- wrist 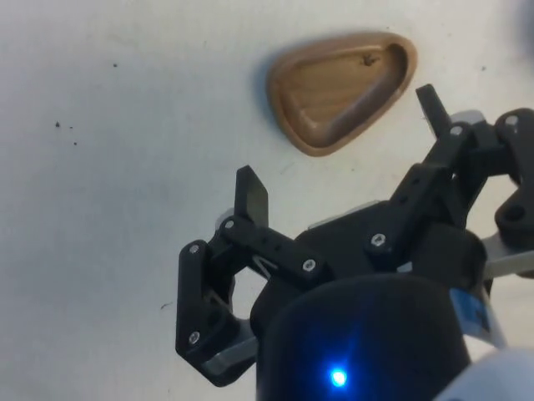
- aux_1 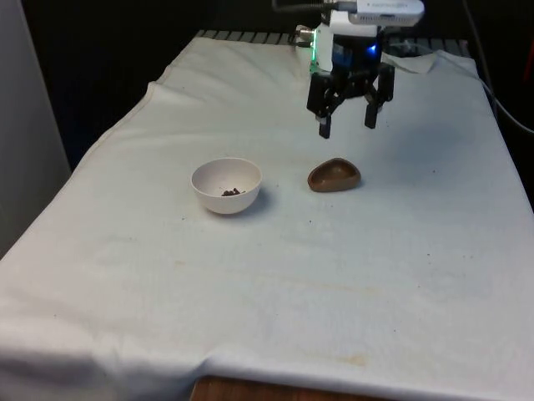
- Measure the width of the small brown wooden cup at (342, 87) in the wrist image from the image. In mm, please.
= 94
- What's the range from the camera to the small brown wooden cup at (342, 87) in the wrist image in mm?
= 339
